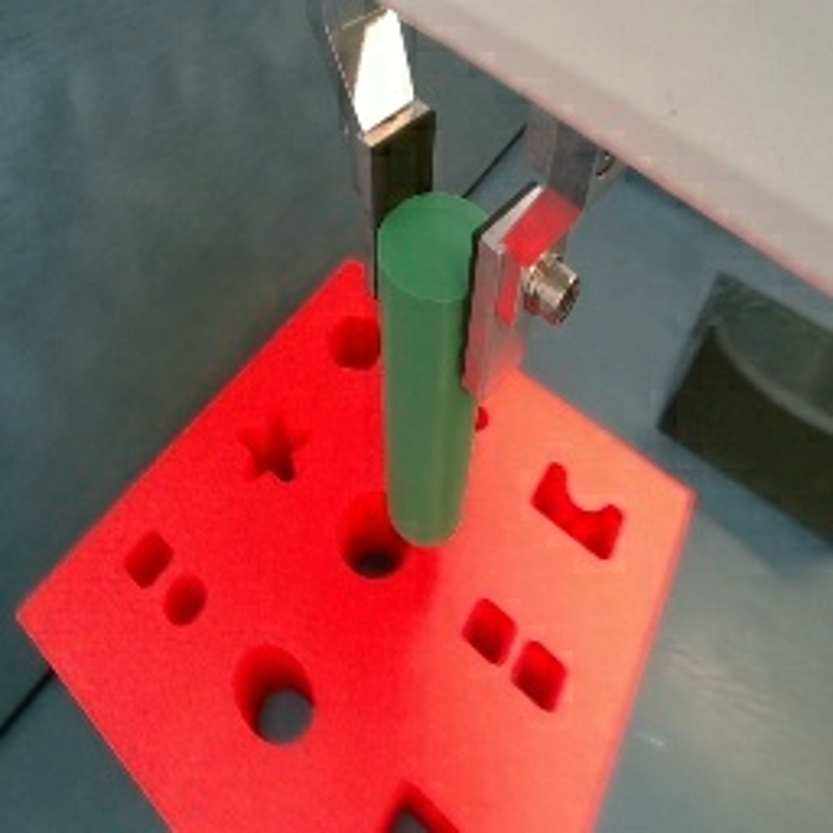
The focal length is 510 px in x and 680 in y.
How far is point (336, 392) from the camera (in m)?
0.284
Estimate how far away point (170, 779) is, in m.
0.193
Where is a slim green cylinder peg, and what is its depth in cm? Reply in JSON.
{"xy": [424, 258], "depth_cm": 12.7}
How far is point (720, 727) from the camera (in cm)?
25.9
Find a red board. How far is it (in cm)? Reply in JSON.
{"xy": [486, 681], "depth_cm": 21.5}
